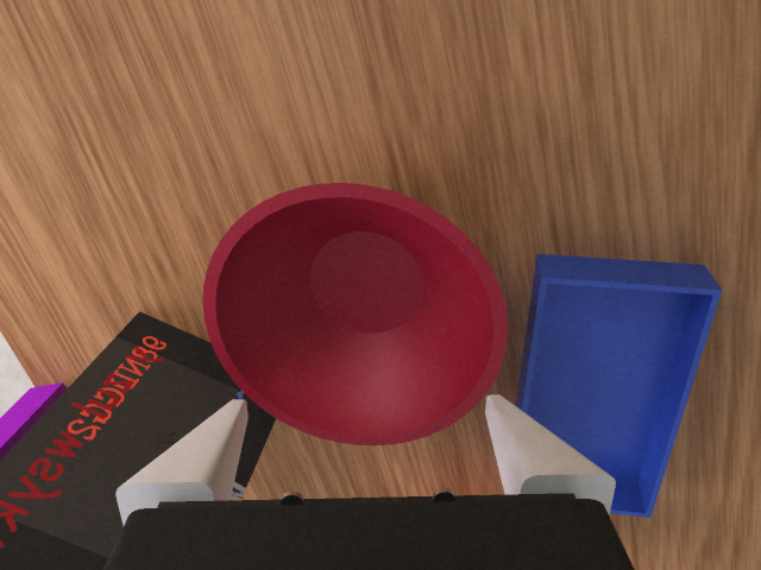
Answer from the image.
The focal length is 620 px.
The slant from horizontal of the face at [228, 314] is 62°.
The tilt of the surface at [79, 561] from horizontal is 90°.
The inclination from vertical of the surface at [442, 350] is 41°.
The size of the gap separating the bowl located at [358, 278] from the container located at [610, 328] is 1.7 cm.
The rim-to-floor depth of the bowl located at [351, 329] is 3.3 cm.
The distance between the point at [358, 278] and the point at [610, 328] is 9.9 cm.
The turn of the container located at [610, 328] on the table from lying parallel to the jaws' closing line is 90°.
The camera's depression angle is 60°.
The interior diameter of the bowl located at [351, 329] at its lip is 9.7 cm.
